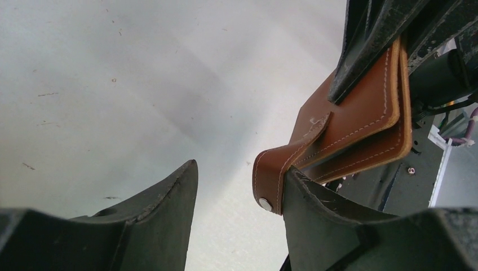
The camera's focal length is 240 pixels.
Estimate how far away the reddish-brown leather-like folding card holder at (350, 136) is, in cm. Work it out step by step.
Physical size ≈ 8.4 cm
Edge pixels: (252, 174), (409, 93)
Apparent size = sqrt((409 - 252)^2 + (174 - 93)^2) = 177 px
Depth = focal length * physical size / apparent size = 240 * 8.4 / 177 = 11.4 cm
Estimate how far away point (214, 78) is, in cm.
27.7
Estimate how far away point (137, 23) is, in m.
0.270
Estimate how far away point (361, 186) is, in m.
0.289
